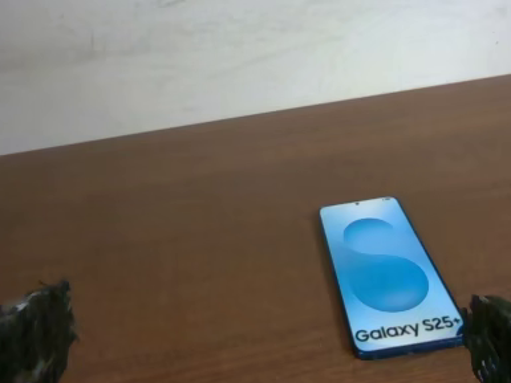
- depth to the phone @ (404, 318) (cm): 29.0
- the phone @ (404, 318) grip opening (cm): 7.5
